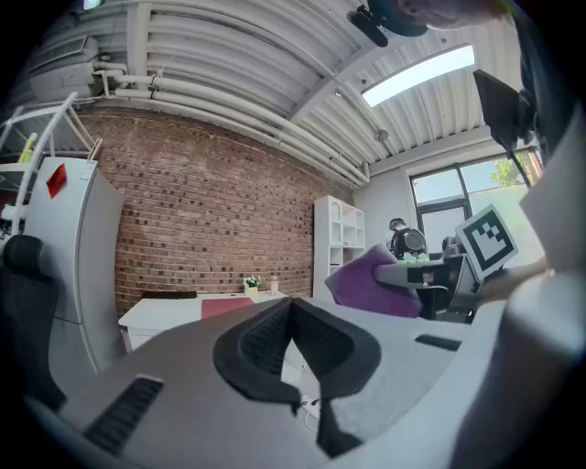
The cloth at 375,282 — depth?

The depth is 0.188 m.

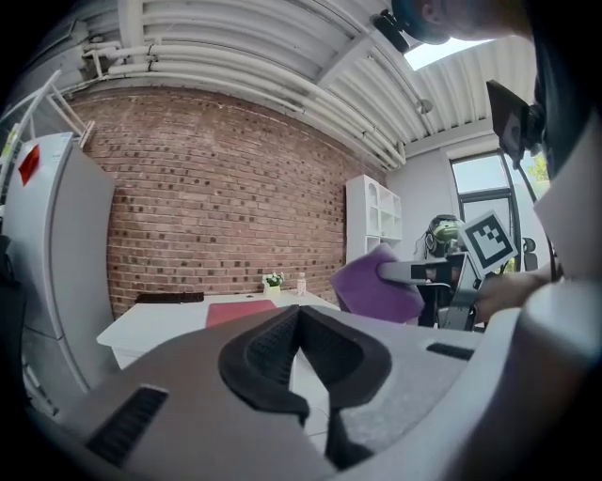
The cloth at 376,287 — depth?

The depth is 0.205 m.

